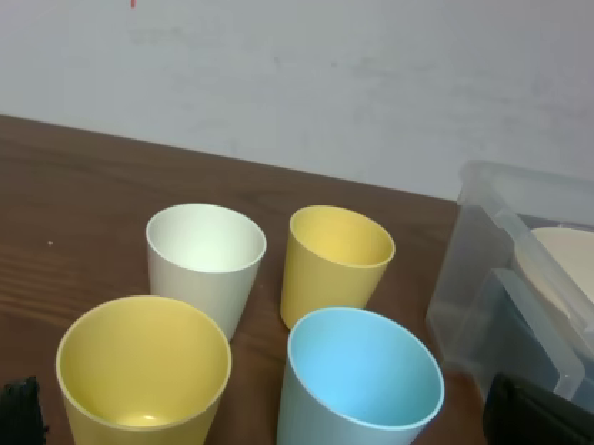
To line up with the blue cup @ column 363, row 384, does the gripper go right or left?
right
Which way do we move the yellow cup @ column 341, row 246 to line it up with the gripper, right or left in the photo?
left
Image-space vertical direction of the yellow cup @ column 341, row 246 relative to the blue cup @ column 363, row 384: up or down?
up
